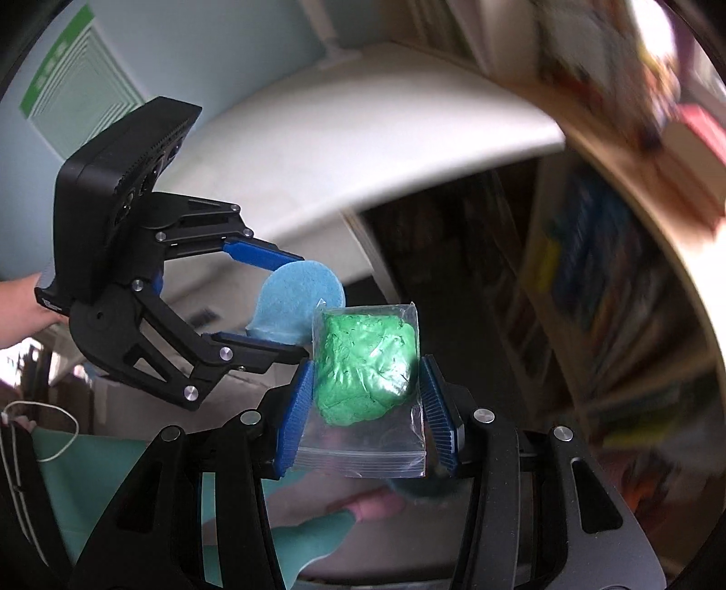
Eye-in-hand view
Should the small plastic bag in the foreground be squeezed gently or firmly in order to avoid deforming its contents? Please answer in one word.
Gently
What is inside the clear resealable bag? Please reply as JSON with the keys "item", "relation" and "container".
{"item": "green lump", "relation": "in", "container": "clear resealable bag"}
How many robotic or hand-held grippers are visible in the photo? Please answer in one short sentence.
There are two grippers visible.
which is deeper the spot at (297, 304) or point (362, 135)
point (362, 135)
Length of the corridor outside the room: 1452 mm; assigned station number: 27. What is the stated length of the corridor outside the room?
1452 mm
